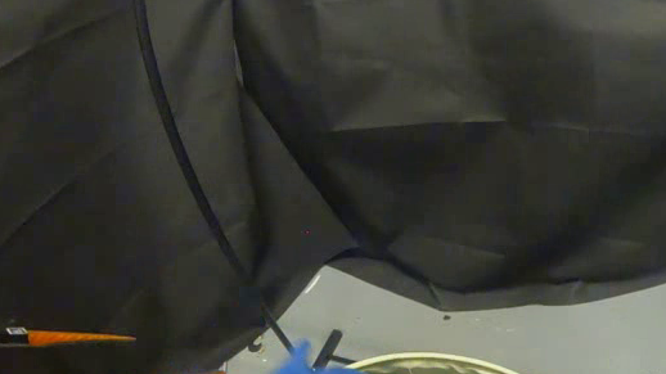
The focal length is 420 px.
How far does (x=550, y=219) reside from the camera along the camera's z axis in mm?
862

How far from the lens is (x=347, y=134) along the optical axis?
0.994 m

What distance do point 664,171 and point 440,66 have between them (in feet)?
1.834

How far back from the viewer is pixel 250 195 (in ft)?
3.732

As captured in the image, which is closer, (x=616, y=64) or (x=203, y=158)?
(x=616, y=64)

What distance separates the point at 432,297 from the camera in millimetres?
1095

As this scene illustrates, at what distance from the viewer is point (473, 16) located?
2.412 feet

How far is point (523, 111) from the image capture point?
774mm

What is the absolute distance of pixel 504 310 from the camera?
3.188 feet

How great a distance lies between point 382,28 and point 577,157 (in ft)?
1.732

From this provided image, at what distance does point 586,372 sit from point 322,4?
1144 mm

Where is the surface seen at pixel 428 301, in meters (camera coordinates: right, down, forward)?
(0.258, 0.361, 1.089)

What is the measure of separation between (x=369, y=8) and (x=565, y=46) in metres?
0.416

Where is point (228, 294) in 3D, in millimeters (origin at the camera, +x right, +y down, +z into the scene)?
(-320, 330, 1144)

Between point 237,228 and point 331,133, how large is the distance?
1.253ft

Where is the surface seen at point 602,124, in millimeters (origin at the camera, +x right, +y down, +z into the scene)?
(530, -166, 707)

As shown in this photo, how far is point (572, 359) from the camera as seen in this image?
77.1 cm

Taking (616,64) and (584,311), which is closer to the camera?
(616,64)

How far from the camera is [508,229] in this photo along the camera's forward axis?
92.6 cm

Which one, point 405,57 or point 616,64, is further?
point 405,57

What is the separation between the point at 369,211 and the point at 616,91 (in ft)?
2.239
